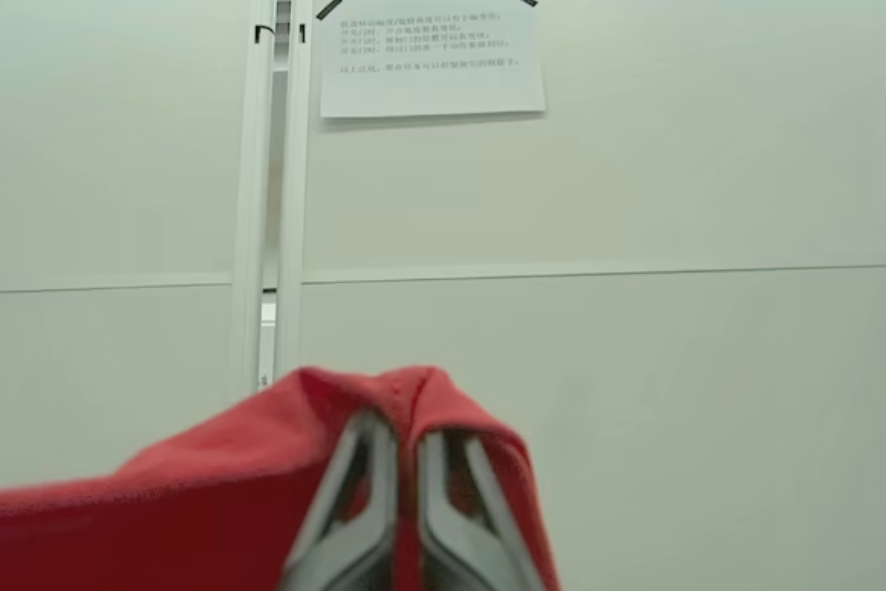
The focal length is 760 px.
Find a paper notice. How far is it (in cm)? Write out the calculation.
Position in the image: (430, 62)
Opposite edges: (320, 57), (538, 55)
Apparent size = √((538 − 320)² + (57 − 55)²) = 218 px
Real size ≈ 30.8 cm
Distance from the camera = focal length × real size ÷ apparent size = 760 × 30.8 ÷ 218 = 107.4 cm
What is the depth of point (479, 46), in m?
1.072
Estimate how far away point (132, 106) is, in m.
1.057
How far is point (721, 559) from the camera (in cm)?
80.5
